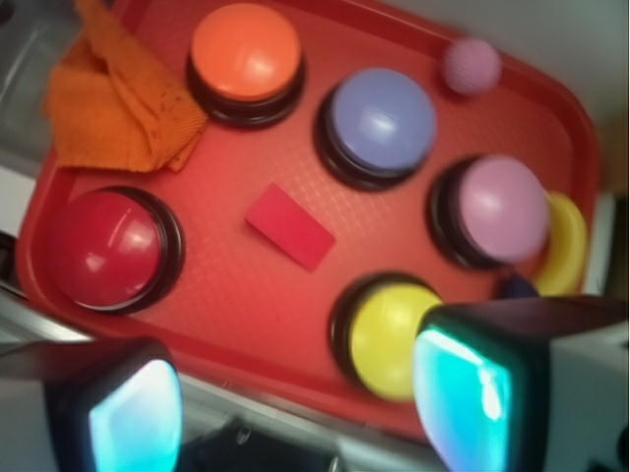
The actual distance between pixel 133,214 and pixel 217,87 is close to 9.5 centimeters.
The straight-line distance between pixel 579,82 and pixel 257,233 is 29.5 centimeters.
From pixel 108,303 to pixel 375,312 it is 16.3 centimeters.
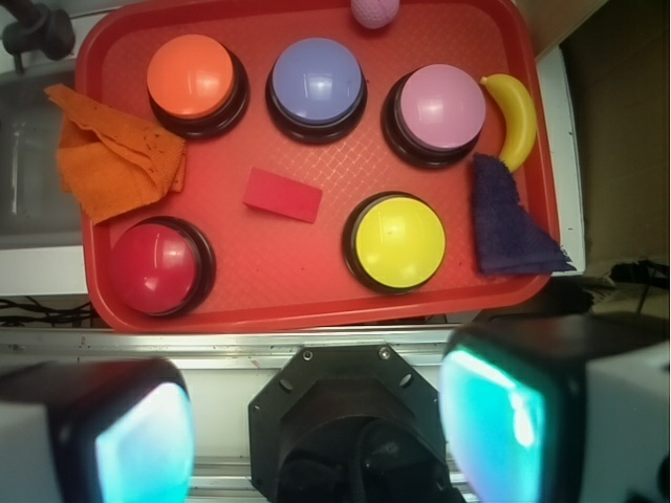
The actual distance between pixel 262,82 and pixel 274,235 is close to 13.5 centimeters.
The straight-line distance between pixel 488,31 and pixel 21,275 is 48.8 centimeters.
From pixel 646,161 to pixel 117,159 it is 42.2 centimeters.
